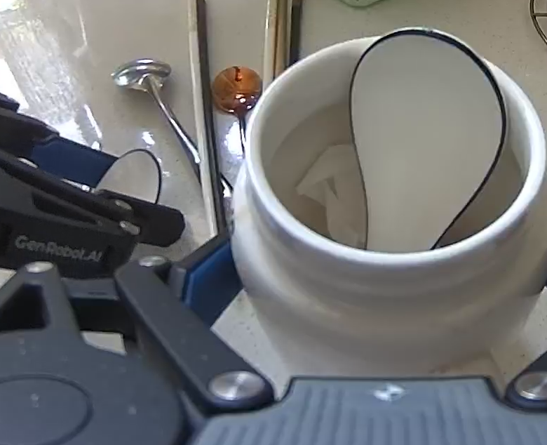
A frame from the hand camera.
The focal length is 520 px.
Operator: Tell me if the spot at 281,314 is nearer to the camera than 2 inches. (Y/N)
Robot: N.
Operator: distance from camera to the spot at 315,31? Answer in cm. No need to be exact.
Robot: 33 centimeters.
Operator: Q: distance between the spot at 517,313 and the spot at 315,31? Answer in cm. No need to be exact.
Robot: 27 centimeters.
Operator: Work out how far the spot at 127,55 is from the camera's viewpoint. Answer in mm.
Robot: 346 millimeters.
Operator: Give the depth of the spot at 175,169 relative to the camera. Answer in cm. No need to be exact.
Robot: 28 centimeters.
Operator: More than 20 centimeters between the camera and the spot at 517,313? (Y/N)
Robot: N.
